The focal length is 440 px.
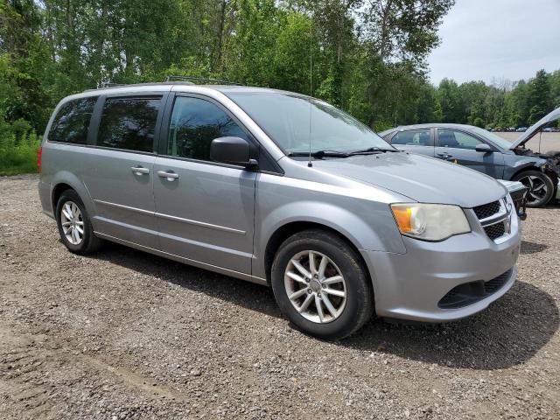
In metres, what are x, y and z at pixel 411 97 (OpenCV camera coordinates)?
(8.70, -7.42, 28.95)

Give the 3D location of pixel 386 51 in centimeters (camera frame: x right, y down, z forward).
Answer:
(638, -953, 2631)

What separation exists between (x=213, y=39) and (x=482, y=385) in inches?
1269

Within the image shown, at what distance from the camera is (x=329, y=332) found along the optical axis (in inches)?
122

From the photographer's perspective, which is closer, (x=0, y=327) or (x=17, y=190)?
(x=0, y=327)

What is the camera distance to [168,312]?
3645 mm

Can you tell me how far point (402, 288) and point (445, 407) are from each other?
712mm

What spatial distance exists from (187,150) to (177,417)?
2.24 m

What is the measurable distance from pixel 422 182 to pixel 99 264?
11.7 feet

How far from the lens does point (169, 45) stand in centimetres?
2127

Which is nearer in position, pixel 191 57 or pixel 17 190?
pixel 17 190

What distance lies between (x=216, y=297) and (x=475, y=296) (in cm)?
215

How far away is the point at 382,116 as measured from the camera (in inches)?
1184

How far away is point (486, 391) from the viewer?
2.56m

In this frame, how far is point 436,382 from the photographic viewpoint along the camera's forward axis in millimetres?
2658

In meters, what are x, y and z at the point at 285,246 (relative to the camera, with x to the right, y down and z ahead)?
(0.04, 0.27, 3.22)

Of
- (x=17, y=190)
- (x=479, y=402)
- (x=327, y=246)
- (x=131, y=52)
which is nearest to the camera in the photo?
(x=479, y=402)

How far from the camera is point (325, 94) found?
24.5 metres

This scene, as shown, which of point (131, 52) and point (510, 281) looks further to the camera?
point (131, 52)

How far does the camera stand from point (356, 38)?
85.5 feet

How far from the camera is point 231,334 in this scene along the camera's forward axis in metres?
3.27

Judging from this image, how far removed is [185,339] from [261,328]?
0.57m

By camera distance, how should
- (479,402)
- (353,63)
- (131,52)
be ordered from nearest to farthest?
(479,402) < (131,52) < (353,63)
